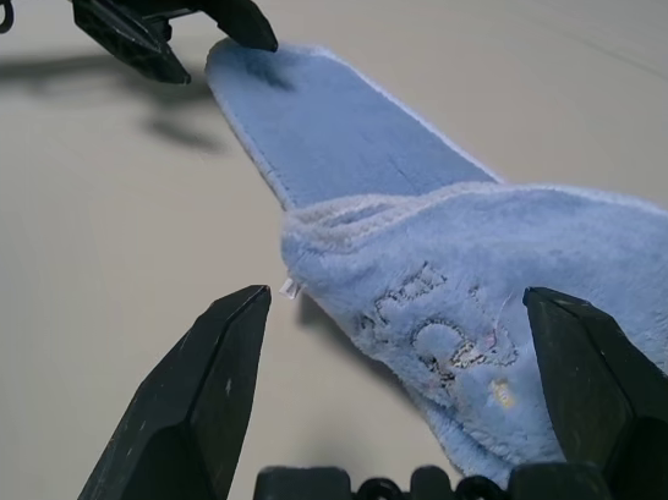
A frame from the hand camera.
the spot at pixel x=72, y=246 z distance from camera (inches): 9.0
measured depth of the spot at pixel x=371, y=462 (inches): 6.3
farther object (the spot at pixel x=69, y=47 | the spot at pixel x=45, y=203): spot at pixel x=69, y=47
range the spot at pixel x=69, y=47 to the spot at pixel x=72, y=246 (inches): 10.0
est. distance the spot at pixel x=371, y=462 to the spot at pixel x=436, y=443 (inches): 1.0
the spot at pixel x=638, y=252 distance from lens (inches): 6.4
